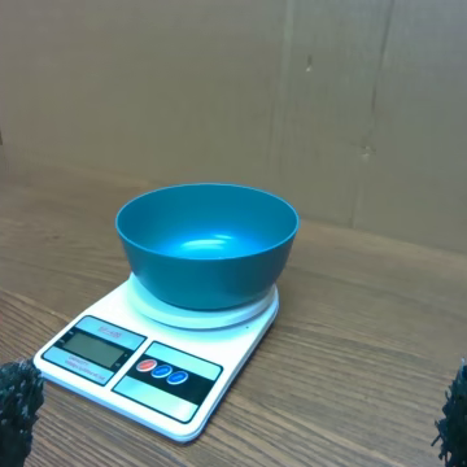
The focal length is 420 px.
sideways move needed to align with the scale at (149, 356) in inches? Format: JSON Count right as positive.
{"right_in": -3.2}

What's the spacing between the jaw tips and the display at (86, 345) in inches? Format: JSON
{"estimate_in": 11.4}

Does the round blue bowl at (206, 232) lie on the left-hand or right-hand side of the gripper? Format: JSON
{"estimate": "left"}

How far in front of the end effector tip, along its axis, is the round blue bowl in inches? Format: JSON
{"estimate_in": 13.9}

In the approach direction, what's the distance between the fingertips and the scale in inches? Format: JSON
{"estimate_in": 7.6}

